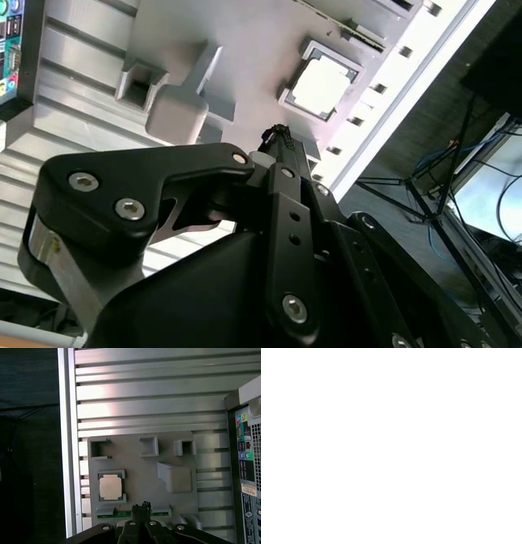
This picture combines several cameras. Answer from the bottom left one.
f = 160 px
depth from camera for the green memory stick seen at (x=123, y=513)
12.5 inches
Along the viewing direction, how far away is the grey holder plate seen at (x=142, y=471)?
13.0 inches
How far back from the lens is the slatted metal counter seen at (x=142, y=409)?
13.4 inches
